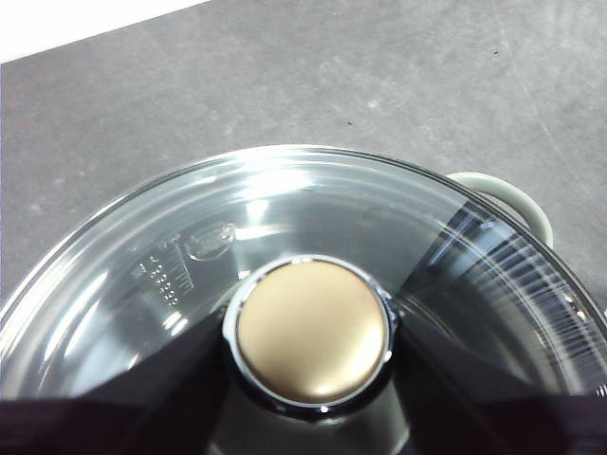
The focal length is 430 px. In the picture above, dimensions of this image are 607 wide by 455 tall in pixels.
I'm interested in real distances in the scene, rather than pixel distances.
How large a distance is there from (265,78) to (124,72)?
0.510 ft

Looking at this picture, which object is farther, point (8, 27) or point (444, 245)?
point (8, 27)

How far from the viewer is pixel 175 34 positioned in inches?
20.62

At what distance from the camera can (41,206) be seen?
373 millimetres

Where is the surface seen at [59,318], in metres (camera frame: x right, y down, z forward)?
(-0.092, 0.033, 0.158)

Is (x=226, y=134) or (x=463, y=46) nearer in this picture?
(x=226, y=134)

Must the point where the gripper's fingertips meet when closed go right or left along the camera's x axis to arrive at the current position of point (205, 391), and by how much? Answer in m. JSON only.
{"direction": "left", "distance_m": 0.026}

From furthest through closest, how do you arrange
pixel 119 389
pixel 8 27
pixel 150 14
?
pixel 150 14, pixel 8 27, pixel 119 389

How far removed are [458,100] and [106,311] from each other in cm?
41.8

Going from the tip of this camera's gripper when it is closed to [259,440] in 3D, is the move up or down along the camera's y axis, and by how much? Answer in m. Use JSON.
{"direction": "down", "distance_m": 0.024}

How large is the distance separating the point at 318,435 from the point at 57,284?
0.373 ft

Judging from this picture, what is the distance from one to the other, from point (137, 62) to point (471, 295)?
17.99 inches

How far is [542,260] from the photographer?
18.2 centimetres

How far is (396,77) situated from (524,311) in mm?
367

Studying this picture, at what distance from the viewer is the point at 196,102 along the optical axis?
17.82 inches

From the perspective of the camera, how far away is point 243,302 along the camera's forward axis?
106mm

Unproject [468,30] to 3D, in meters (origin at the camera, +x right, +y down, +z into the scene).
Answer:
(0.198, -0.248, 0.544)

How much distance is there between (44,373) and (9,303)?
2.8 centimetres

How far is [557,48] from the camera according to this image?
52.5cm

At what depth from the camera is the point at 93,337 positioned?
163 millimetres

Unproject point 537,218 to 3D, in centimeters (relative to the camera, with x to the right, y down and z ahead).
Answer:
(12.0, -0.5, 22.9)

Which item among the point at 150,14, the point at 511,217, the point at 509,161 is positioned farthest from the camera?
the point at 150,14

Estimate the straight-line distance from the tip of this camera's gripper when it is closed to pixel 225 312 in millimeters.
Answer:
28

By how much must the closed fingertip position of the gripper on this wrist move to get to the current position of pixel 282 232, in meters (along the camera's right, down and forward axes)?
(-0.012, -0.025, 0.057)

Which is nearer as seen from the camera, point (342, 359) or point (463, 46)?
point (342, 359)

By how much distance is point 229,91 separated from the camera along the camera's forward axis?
0.464 meters

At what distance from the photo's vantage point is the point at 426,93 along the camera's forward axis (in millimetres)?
471
